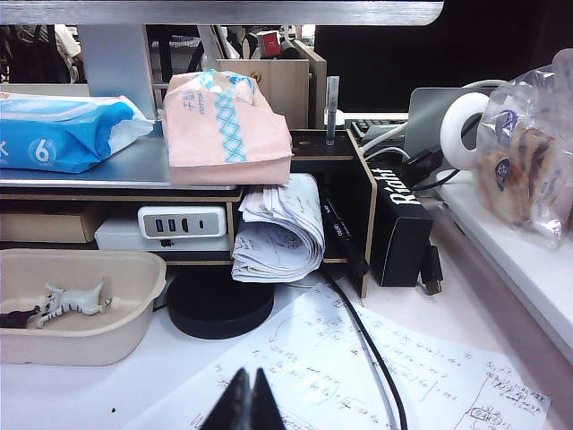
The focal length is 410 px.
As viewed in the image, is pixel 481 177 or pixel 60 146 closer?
pixel 60 146

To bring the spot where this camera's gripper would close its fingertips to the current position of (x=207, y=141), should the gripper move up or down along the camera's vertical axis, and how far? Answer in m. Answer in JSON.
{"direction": "up", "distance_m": 0.098}

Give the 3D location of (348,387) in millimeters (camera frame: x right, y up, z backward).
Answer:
(43, -130, -306)

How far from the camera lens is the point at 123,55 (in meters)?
0.459

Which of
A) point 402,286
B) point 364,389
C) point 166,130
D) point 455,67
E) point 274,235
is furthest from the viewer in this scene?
point 455,67

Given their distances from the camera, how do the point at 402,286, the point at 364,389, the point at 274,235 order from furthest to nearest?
the point at 402,286, the point at 274,235, the point at 364,389

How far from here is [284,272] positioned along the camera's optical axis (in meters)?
0.353

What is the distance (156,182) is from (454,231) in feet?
1.267

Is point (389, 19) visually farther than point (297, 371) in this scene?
Yes

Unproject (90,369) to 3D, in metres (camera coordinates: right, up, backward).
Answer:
(-0.156, -0.121, -0.317)

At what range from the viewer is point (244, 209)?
345 millimetres

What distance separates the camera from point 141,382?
0.307 metres

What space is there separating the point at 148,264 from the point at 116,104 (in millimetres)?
170

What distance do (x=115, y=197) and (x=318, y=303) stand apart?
0.691 feet

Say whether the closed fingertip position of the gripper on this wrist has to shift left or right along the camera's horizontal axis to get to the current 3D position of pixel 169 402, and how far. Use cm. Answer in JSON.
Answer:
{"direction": "left", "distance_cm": 7.8}

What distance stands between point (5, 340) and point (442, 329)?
35.3 cm

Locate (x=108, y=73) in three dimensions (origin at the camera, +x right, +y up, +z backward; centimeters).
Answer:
(-20.9, 16.0, -46.7)

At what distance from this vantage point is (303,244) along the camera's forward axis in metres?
0.365

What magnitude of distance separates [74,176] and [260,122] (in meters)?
0.174

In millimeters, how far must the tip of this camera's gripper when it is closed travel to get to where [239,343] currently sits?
263

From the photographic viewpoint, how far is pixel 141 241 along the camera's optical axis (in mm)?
390

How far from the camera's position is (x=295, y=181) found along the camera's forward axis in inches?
15.92

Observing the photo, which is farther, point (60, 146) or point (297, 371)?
point (60, 146)

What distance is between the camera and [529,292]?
0.338 metres

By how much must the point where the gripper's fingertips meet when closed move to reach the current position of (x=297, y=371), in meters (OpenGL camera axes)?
(0.014, -0.086, -0.223)

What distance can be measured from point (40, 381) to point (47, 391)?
1.3 centimetres

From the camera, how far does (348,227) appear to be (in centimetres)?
41.8
